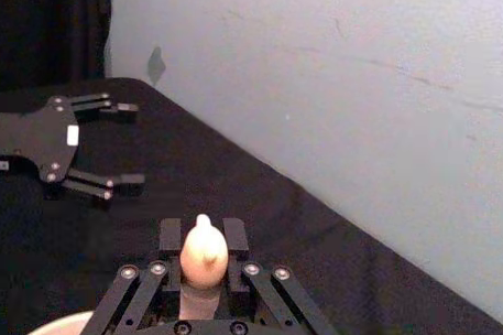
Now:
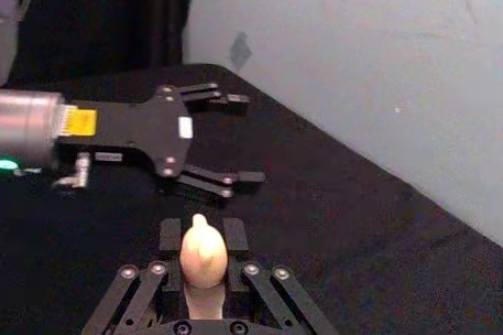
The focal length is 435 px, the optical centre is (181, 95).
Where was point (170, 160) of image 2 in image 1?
[54, 166]
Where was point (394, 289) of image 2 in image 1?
hidden
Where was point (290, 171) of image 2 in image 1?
[193, 177]
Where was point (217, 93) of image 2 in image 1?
[108, 102]
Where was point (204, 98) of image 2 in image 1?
[94, 108]
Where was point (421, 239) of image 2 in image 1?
[302, 233]
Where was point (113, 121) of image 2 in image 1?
[1, 131]
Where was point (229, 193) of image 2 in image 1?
[110, 195]
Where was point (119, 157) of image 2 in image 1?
[6, 165]
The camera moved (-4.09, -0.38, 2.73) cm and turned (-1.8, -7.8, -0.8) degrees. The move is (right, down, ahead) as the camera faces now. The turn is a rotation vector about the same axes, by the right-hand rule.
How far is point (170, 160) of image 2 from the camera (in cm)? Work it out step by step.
Match in image 1: (54, 166)
Lens distortion: small
Corrected for the turn = (54, 166) rotated by (1.8, 7.8, 0.8) degrees = (116, 149)
Parallax in x = 116 − 170 = -54 px
Pixels from centre = 116 − 181 = -65 px
Depth = (focal length × move right − pixels from centre × move ahead) ÷ parallax = (435 × (-4.09) − (-65) × 2.73) ÷ (-54) = (-1779.15 − (-177.45)) ÷ (-54) = -1601.7 ÷ (-54) = 29.7 cm
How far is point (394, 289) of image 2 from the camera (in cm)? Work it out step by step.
Match in image 1: hidden, so can't triangulate
Estimated depth ≈ 35.3 cm
